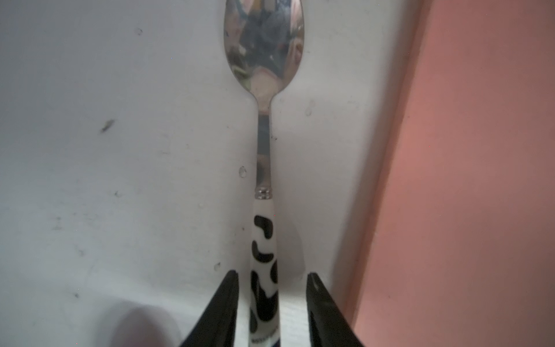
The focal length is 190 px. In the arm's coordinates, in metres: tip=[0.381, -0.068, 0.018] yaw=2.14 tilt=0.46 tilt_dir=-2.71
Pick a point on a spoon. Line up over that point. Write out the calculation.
Spoon: at (263, 24)
Where the gripper would land: (274, 279)
Gap right in the image: about -0.005 m
Gap up in the image: about 0.115 m
Image right, in the arm's axes = (cos(yaw), sin(yaw)) = (cos(2.14), sin(2.14)) = (-0.539, 0.842)
Image up, in the arm's axes = (-sin(yaw), cos(yaw)) = (-0.842, -0.539)
Move = gap right * image right + gap up * image up = -0.005 * (-0.539, 0.842) + 0.115 * (-0.842, -0.539) = (-0.094, -0.066) m
Target = tip + move = (0.381, -0.068) + (-0.094, -0.066) = (0.287, -0.134) m
Distance to move = sqrt((-0.094)^2 + (-0.066)^2) = 0.115 m
Lined up to begin with (within 0.02 m)? 0.115 >= 0.02, so no
